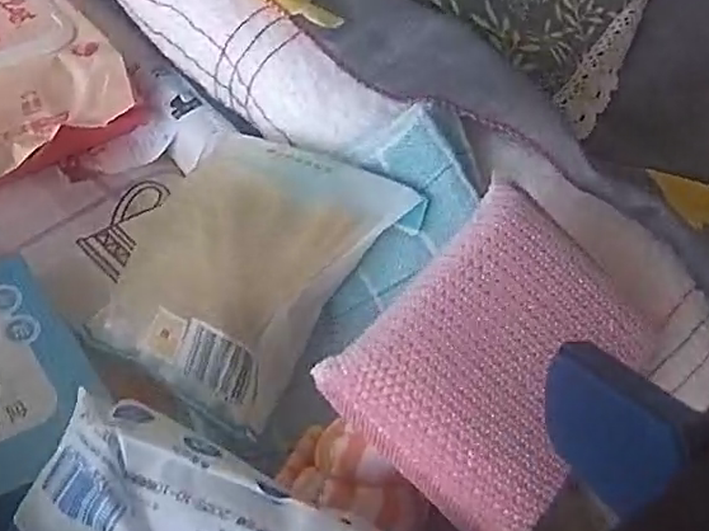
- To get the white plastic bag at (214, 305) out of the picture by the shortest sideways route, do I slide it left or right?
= left
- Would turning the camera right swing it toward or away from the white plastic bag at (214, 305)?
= away from
